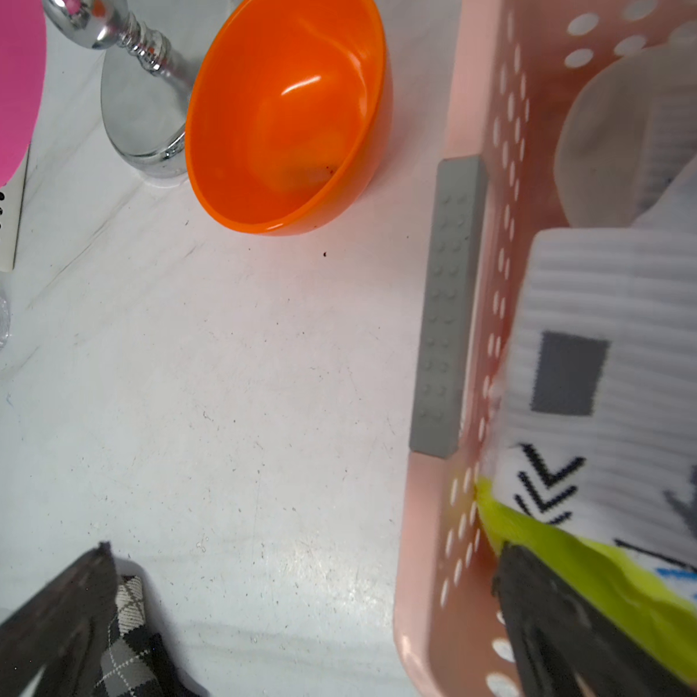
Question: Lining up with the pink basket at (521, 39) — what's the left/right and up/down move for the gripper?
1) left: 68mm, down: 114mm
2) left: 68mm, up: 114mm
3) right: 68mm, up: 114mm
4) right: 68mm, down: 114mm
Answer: 3

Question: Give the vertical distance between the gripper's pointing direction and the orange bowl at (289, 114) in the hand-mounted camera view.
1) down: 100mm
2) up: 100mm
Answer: 2

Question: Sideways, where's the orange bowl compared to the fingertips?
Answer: left: 9mm

